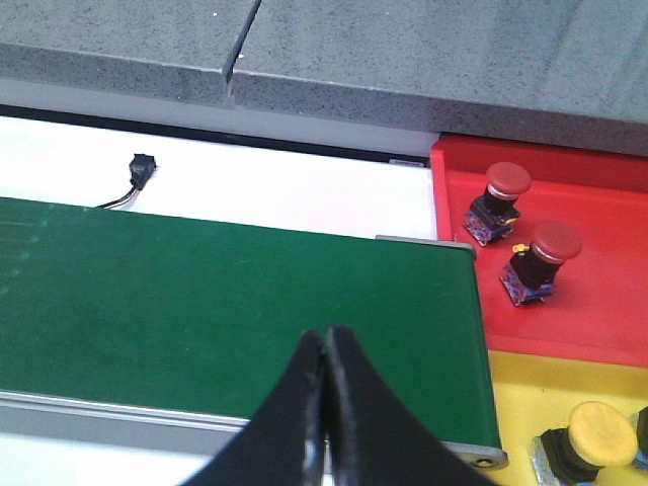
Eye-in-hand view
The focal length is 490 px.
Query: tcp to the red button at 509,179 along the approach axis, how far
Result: 31.8 centimeters
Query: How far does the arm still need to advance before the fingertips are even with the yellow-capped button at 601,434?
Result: 12.9 centimeters
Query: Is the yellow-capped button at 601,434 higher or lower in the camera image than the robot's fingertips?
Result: lower
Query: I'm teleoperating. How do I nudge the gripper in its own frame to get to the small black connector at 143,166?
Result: left by 18.2 centimeters, down by 4.5 centimeters, forward by 40.2 centimeters
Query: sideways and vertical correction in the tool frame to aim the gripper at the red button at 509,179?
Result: right by 16.2 centimeters, down by 3.8 centimeters
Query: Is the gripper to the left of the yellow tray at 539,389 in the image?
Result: yes
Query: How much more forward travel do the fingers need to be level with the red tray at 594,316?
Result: 27.4 centimeters
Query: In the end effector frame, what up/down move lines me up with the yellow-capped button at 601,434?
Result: down by 14.0 centimeters
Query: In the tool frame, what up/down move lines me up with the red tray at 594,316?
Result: down by 14.8 centimeters
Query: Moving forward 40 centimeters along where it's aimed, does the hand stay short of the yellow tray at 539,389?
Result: no
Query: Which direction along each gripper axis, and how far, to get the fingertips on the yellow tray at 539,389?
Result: right by 16.5 centimeters, down by 17.7 centimeters, forward by 21.6 centimeters
